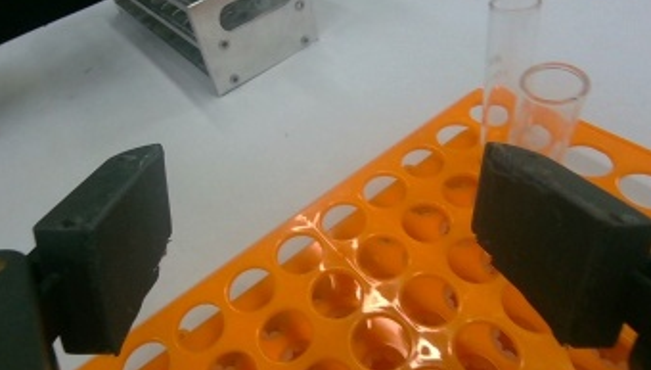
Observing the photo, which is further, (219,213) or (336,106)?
(336,106)

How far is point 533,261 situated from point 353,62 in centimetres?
26.5

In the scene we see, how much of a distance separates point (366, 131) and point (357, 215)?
0.362 feet

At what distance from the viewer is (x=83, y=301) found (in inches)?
2.66

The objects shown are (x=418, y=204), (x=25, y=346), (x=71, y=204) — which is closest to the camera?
(x=25, y=346)

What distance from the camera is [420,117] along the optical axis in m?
0.274

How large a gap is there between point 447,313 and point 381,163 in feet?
0.227

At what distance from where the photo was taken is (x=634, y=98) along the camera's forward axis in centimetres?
26.0

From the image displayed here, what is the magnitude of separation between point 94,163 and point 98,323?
25.6cm

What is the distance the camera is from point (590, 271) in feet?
0.236

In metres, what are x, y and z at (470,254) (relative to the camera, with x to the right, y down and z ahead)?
(0.052, 0.025, 0.157)

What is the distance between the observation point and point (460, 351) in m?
0.136

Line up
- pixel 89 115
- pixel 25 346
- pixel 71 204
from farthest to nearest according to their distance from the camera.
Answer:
pixel 89 115
pixel 71 204
pixel 25 346

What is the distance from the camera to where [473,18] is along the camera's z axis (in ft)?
1.120

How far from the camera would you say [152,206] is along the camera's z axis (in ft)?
0.283

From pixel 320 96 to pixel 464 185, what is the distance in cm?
15.3

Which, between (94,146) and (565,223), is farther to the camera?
(94,146)

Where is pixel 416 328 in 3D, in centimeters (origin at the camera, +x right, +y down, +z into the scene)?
(2.9, 4.6, 13.8)

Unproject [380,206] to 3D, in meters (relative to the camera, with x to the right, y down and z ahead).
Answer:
(0.023, 0.009, 0.178)

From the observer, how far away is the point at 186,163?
0.275 metres

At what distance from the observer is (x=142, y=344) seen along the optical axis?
0.145 metres

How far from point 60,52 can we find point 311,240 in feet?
1.273

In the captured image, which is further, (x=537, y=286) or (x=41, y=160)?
(x=41, y=160)
